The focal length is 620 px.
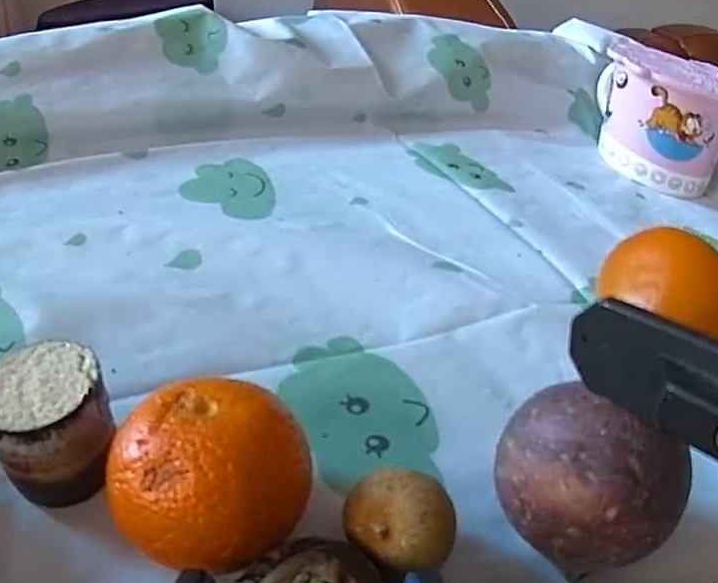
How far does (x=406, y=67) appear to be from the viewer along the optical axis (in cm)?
38.7

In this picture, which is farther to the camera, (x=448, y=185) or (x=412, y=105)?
(x=412, y=105)

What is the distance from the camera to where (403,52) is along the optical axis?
15.48 inches

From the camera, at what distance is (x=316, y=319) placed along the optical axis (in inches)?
8.19

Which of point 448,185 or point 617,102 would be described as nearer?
point 448,185

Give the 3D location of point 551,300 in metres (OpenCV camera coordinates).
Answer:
(0.076, 0.001, 0.235)

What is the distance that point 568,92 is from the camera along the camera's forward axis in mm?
444

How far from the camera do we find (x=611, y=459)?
0.116 metres

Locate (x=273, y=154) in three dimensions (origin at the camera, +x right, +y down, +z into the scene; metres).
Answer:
(-0.045, -0.076, 0.326)

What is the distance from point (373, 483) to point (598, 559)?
2.20 inches

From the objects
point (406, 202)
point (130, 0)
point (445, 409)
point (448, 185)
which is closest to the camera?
point (445, 409)

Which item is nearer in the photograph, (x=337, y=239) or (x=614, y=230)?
(x=337, y=239)

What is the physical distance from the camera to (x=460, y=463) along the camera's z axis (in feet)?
0.539

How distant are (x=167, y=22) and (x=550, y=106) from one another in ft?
0.893

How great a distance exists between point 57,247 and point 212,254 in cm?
6.5

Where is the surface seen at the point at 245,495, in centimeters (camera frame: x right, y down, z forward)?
(-2.3, 4.1, 11.6)

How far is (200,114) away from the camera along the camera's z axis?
33.0 centimetres

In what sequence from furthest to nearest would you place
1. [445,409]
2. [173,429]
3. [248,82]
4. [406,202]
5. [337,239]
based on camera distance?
[248,82], [406,202], [337,239], [445,409], [173,429]

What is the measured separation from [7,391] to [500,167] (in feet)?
0.971

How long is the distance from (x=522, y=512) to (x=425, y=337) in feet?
0.284

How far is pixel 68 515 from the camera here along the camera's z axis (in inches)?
5.22

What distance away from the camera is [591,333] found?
107 millimetres

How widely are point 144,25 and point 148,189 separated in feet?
0.450
